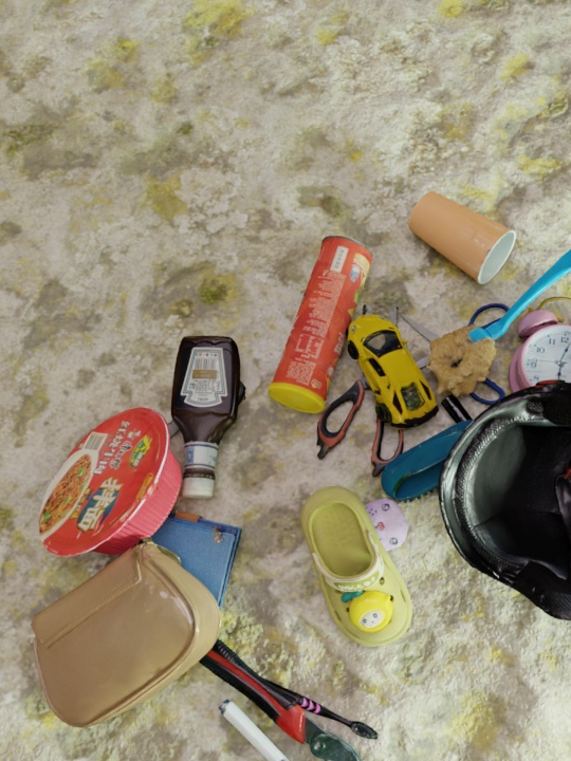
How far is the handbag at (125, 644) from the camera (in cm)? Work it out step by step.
Edge pixels: (47, 703), (208, 589)
Physical size parallel to the image plane ≈ 21.6 cm
Apparent size = √((208 - 47)² + (703 - 589)²) = 197 px
Focal length ≈ 970 px
Distance = focal length · physical size / apparent size = 970 · 21.6 / 197 = 106.4 cm
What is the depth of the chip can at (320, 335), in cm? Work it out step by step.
Edge pixels: (349, 238), (292, 409)
Physical size parallel to the image plane ≈ 22.3 cm
Apparent size = √((349 - 292)² + (409 - 238)²) = 180 px
Distance = focal length · physical size / apparent size = 970 · 22.3 / 180 = 120.2 cm
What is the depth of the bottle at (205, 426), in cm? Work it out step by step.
Edge pixels: (215, 335), (196, 499)
Physical size parallel to the image plane ≈ 19.8 cm
Apparent size = √((215 - 196)² + (499 - 335)²) = 165 px
Distance = focal length · physical size / apparent size = 970 · 19.8 / 165 = 116.4 cm
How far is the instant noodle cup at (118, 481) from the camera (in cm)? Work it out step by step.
Edge pixels: (157, 412), (62, 556)
Physical size parallel to the image plane ≈ 19.7 cm
Apparent size = √((157 - 62)² + (556 - 412)²) = 173 px
Distance = focal length · physical size / apparent size = 970 · 19.7 / 173 = 110.5 cm
